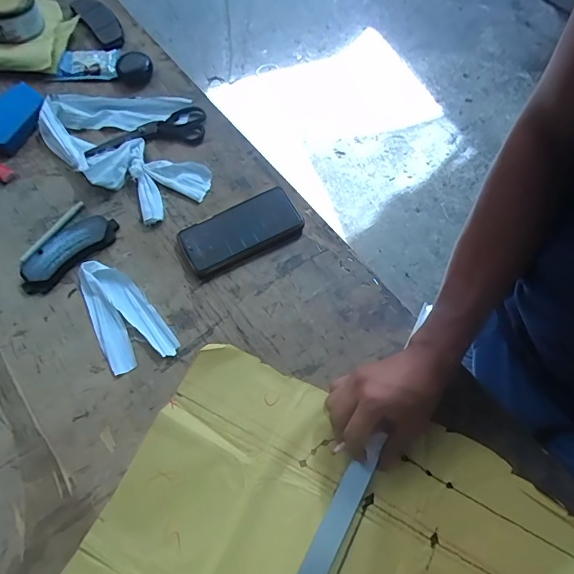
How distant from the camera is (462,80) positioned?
1914 mm

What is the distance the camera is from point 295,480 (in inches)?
16.80

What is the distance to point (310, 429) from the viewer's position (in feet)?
1.475

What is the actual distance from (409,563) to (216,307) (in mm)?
361

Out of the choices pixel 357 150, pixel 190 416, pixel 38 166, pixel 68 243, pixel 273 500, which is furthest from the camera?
pixel 357 150

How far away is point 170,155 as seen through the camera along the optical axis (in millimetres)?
638

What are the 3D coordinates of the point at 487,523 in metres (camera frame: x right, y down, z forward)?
(0.210, 0.248, 0.397)

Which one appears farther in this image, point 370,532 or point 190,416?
point 190,416

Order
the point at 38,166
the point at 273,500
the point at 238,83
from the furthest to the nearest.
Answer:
the point at 238,83 > the point at 38,166 > the point at 273,500

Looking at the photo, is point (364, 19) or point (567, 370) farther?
point (364, 19)

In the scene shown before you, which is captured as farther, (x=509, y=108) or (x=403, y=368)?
(x=509, y=108)

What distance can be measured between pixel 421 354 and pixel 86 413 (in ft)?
1.292

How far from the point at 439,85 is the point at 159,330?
1.910 meters

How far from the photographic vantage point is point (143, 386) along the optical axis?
0.487m

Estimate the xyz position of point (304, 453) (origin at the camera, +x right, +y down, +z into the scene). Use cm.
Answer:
(1.9, 18.8, 43.9)

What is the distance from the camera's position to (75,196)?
0.623 metres

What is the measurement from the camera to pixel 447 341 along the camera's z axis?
403 mm

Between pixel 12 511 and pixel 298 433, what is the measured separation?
1.058 feet

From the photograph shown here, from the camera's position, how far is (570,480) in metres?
0.416

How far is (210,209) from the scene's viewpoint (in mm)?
593

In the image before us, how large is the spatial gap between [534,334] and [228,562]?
1.298ft

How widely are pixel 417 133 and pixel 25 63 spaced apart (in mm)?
1530

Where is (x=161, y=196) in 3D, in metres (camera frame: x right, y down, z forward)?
(-0.185, -0.132, 0.608)
